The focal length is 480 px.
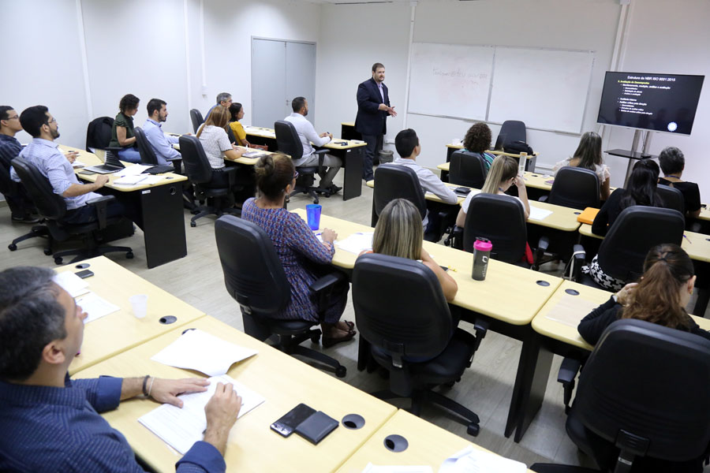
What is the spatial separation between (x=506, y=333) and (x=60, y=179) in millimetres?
3333

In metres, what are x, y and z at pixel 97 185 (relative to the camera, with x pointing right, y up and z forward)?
(-2.01, 0.40, 3.77)

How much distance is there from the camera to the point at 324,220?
3188 mm

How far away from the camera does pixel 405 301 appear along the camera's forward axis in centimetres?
191

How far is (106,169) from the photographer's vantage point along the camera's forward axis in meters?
4.36

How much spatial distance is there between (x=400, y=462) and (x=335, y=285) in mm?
1420

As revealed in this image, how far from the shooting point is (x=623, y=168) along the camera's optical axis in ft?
22.3

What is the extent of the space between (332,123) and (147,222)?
20.6 feet

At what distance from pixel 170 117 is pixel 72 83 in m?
1.45

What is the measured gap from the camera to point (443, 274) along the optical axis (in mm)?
2104

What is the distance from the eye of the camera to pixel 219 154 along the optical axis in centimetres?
521

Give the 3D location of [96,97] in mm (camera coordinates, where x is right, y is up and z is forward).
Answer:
(-3442, 1855, 6445)

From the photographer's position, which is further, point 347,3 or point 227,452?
point 347,3

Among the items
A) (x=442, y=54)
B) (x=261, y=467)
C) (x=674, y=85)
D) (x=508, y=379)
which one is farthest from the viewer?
(x=442, y=54)

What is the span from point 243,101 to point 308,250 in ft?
22.0

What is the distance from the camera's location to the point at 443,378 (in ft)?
7.03

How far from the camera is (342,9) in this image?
9117 millimetres

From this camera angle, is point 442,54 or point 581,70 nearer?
point 581,70

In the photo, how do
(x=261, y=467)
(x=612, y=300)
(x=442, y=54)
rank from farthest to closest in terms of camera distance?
(x=442, y=54), (x=612, y=300), (x=261, y=467)

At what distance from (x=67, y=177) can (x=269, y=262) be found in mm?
2386

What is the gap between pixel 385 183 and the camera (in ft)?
12.8

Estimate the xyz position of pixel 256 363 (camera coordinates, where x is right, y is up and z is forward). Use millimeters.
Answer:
(-336, -436, 1657)

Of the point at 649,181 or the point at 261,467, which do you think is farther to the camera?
the point at 649,181
